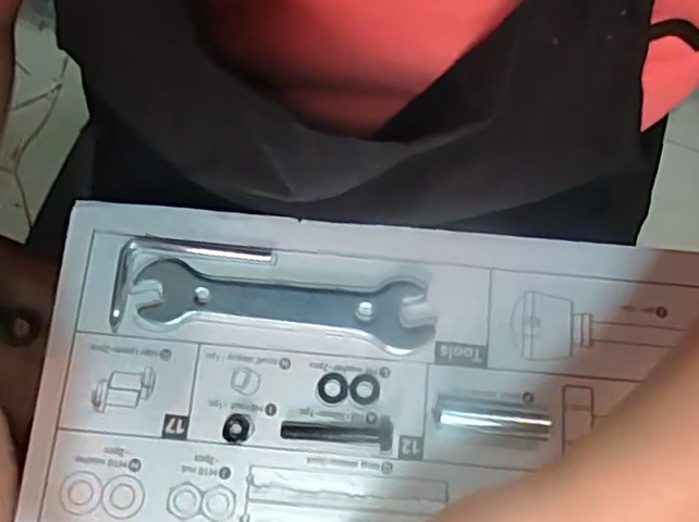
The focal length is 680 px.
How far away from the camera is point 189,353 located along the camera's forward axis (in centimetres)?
35.1

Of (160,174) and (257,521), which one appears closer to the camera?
(257,521)

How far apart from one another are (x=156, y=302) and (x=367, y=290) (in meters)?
0.111

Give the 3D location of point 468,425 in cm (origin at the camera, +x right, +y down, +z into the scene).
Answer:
(6.1, 8.4, 34.5)

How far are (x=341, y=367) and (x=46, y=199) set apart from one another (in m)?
0.339

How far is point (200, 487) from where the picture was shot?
335 millimetres

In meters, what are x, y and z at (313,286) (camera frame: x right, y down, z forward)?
(-0.019, 0.013, 0.357)

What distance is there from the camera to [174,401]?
34.5 cm

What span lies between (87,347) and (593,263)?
0.273m

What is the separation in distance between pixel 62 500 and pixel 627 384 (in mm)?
289

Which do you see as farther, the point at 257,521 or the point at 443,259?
the point at 443,259

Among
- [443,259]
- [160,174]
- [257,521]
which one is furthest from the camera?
[160,174]

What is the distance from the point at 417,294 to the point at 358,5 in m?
0.163

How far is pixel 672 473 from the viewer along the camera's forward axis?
251mm

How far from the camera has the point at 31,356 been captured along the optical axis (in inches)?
14.10

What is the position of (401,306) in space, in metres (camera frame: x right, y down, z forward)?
(0.027, 0.024, 0.356)

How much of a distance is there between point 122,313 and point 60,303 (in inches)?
1.34

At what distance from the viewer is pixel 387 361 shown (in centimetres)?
35.2

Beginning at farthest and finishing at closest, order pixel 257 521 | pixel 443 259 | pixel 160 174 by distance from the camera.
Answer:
pixel 160 174, pixel 443 259, pixel 257 521

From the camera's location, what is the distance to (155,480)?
33.5 cm

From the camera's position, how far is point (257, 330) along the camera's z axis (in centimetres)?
35.1

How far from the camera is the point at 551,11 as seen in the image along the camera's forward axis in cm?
20.5
